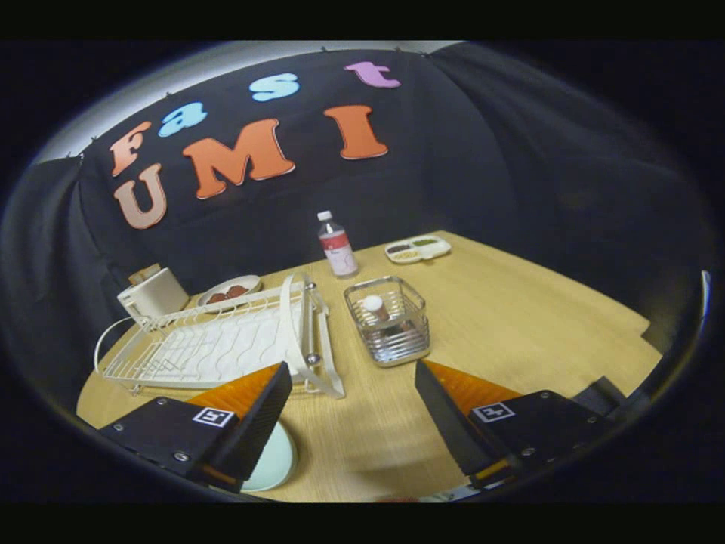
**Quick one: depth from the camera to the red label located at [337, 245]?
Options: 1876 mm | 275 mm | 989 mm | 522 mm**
522 mm

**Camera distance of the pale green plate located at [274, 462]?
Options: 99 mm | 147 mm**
147 mm

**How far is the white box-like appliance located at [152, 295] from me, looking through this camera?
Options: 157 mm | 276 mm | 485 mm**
485 mm

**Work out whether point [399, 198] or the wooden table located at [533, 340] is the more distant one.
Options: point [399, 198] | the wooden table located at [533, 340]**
point [399, 198]

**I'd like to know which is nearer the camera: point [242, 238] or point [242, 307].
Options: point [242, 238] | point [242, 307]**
point [242, 307]

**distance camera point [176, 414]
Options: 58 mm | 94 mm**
58 mm

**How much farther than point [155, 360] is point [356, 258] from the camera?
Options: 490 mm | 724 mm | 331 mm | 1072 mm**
331 mm

